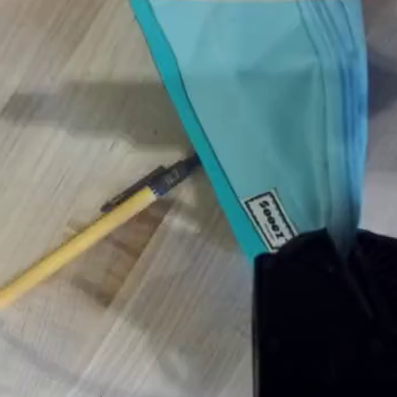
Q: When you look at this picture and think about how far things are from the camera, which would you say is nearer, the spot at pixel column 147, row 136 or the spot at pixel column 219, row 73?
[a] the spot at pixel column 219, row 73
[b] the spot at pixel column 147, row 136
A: [a] the spot at pixel column 219, row 73
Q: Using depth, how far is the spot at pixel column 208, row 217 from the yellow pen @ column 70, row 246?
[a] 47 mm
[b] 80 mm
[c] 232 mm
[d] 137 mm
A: [b] 80 mm
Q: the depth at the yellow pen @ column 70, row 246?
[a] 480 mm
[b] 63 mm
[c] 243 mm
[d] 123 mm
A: [c] 243 mm
